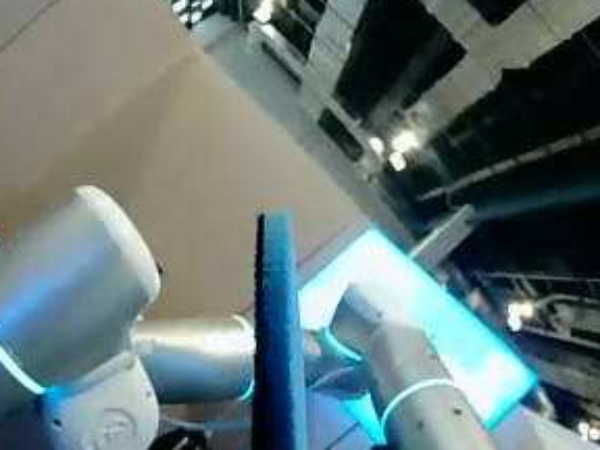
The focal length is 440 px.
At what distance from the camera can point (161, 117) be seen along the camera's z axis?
244.1cm

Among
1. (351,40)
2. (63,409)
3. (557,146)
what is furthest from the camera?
(351,40)

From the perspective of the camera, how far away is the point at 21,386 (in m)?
0.211

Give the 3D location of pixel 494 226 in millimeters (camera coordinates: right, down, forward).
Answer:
(3700, -76, 7858)

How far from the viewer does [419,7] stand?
5.898 metres

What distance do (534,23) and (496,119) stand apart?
2.052 m

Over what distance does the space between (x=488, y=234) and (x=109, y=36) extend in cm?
776.9

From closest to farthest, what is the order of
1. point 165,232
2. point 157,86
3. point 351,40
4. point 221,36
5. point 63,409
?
1. point 63,409
2. point 165,232
3. point 157,86
4. point 351,40
5. point 221,36

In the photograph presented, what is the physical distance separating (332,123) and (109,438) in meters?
9.877

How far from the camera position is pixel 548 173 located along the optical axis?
603.5cm

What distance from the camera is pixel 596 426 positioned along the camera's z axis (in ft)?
22.796

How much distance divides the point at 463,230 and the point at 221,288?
6.936 meters

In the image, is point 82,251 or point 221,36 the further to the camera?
point 221,36

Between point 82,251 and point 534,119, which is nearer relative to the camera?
point 82,251

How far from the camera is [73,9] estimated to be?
6.461ft

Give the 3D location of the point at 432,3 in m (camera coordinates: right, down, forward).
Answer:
(1.821, -3.202, 5.492)

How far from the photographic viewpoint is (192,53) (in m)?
2.555

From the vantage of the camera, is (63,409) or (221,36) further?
(221,36)

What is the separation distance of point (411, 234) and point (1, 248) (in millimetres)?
9585

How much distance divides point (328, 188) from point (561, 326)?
758.7 cm

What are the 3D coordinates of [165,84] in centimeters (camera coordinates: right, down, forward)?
(-79.8, -87.0, 249.3)

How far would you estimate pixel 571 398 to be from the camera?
24.824ft

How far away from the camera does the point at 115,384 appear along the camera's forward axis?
0.231 meters
